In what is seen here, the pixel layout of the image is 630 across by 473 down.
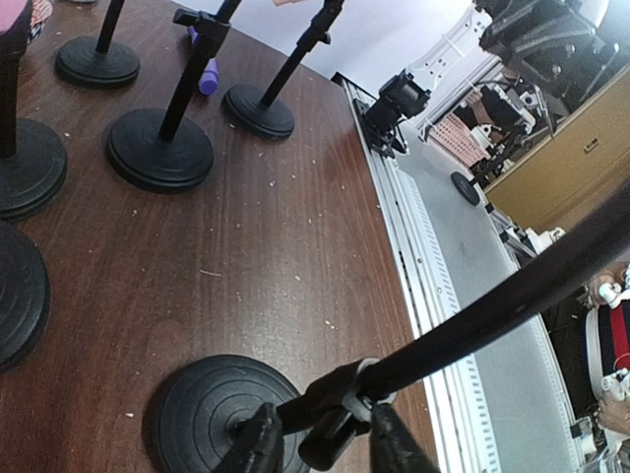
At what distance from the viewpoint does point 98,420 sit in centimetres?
14.9

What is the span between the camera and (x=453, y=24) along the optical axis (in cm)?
67.4

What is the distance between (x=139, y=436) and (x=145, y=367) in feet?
0.152

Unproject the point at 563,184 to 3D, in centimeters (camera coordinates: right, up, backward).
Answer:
(195.7, 50.5, -219.0)

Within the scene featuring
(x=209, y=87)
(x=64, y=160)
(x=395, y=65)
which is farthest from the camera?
(x=395, y=65)

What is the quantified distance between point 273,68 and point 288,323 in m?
0.511

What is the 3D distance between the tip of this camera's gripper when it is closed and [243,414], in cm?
12.7

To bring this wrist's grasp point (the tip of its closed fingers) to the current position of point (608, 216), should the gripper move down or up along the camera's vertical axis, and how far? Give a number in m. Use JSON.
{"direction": "up", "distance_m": 0.059}

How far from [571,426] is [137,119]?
3.028 ft

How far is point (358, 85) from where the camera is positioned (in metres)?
0.811

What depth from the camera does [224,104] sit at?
0.403 meters

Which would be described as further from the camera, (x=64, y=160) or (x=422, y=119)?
(x=422, y=119)

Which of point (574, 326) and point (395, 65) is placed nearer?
point (395, 65)

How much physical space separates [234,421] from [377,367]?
13.7 cm

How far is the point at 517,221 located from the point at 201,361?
2903 mm

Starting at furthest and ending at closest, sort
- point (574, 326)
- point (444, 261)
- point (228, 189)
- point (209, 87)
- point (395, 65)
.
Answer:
1. point (574, 326)
2. point (395, 65)
3. point (444, 261)
4. point (209, 87)
5. point (228, 189)

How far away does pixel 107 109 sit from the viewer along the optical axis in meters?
0.280

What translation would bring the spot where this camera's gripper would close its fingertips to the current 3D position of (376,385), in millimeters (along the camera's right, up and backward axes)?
(15, 10, -3)

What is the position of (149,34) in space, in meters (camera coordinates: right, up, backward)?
(-0.276, 0.335, -0.402)

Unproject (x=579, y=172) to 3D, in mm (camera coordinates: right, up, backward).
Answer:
(2068, 596, -2090)

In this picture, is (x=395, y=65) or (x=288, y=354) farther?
(x=395, y=65)

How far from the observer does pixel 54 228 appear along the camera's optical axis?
191 millimetres

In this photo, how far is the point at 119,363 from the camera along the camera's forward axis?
177 millimetres

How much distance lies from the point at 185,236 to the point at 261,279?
0.251 ft

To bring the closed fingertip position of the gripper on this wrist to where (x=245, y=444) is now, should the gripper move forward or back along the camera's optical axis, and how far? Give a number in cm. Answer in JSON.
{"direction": "back", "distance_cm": 2.5}

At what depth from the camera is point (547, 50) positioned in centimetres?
16.7

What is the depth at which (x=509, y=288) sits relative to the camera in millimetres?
69
